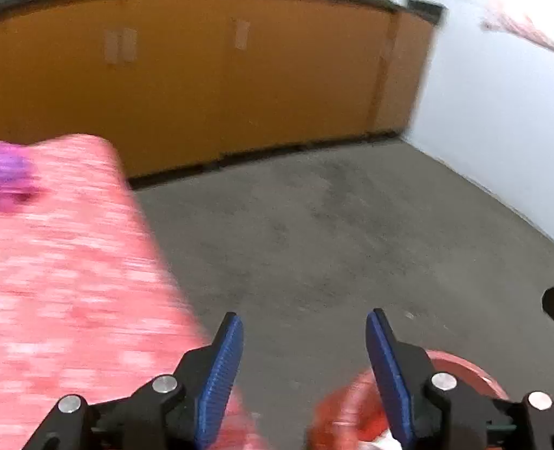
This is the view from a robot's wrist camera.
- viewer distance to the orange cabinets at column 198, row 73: 1.04 m
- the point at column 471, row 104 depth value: 1.43 m
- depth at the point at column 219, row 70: 1.07 m
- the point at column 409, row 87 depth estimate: 1.61 m
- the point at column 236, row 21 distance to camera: 0.98 m
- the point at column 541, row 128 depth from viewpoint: 1.14 m
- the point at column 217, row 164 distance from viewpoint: 1.38 m
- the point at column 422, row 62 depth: 1.54 m
